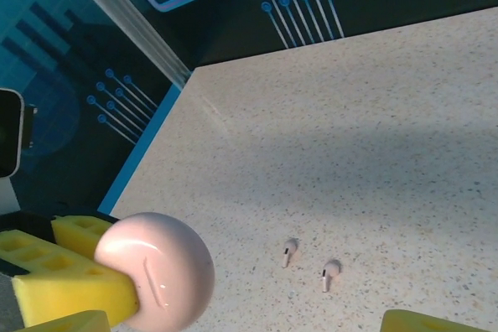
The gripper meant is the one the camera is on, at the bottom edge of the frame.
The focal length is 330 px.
offset from gripper axis to the pale pink round charging case located at <151, 246> ... left 3.2cm, up 0.8cm
the pale pink round charging case located at <151, 246> distance along gripper axis ... 2.8cm
